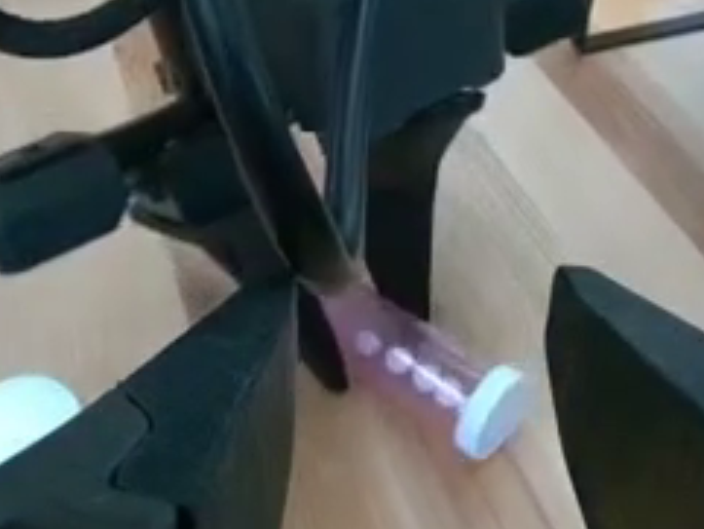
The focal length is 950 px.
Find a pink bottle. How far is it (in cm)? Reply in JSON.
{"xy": [471, 401], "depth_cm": 26.0}
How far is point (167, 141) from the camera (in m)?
0.228
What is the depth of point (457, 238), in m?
0.334
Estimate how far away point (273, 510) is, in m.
0.088
